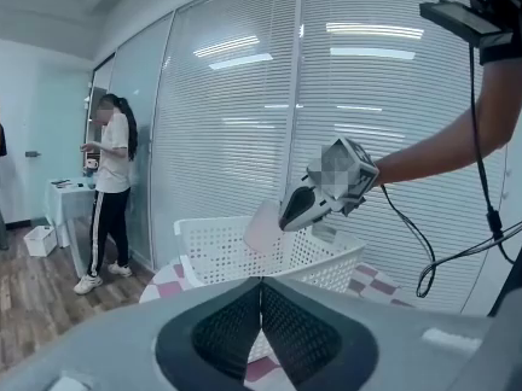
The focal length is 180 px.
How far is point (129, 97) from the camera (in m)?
1.47
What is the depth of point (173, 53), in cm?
119.6
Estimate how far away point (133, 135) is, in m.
1.24
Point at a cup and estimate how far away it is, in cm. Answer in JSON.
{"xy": [261, 228], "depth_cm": 36.5}
